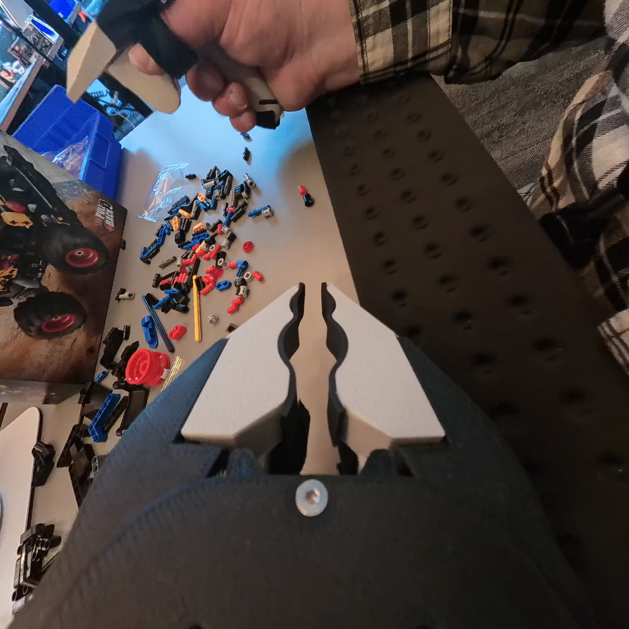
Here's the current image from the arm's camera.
**How much extra depth does the red wheel hub near [147, 367] have over the dark perforated board near [442, 272]? Tell me briefly.**
Estimated 8 cm.

**Check whether the distance from the camera to the yellow axle near [197, 308] is below 56 cm. Return a boolean.**
True

**How much distance separates the camera from the spot at pixel [85, 211]? Tell me briefly.**
I'd estimate 33 cm.

